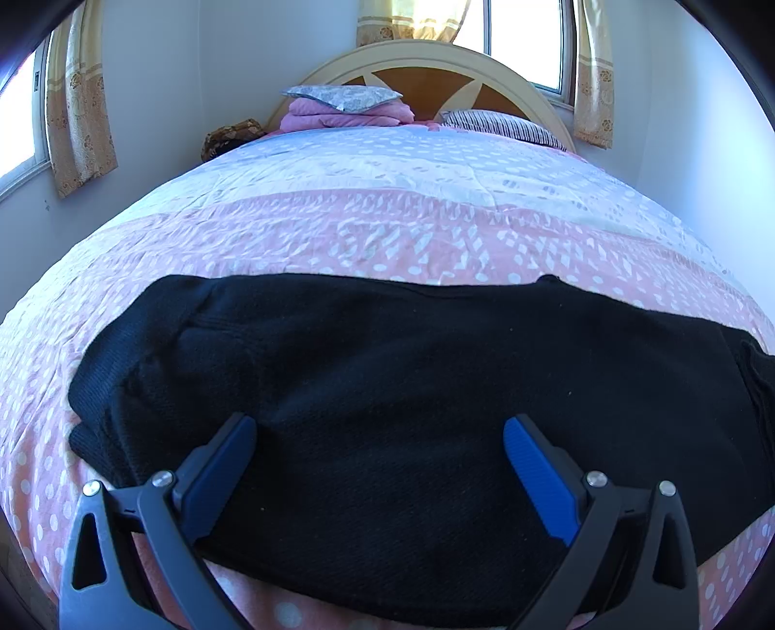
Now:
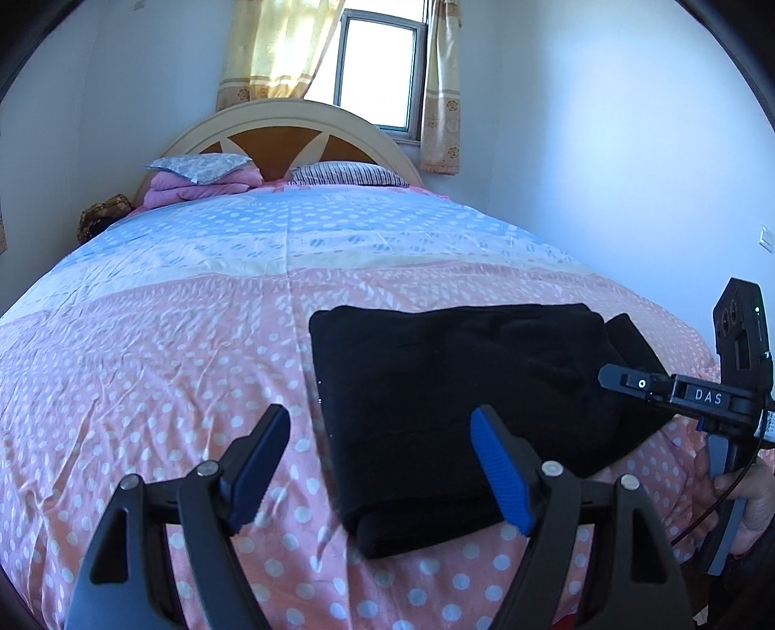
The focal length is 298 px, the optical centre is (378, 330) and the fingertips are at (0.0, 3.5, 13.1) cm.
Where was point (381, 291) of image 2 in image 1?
[614, 254]
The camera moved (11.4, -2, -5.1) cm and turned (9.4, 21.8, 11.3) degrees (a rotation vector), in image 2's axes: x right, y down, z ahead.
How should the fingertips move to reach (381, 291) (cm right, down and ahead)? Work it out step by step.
Match in image 1: (614, 254)
Lens distortion: too large to triangulate
Depth ≈ 34.9 cm
Right of the camera = (x - centre x) × depth / focal length = (381 - 378) × 34.9 / 298 = 0.4 cm
Down from the camera = (y - centre y) × depth / focal length = (291 - 330) × 34.9 / 298 = -4.6 cm
Offset = (right, down, depth) - fingertips = (0.4, -4.6, 34.9) - (0.0, 3.5, 13.1) = (0.4, -8.1, 21.8) cm
Between the fingers? no
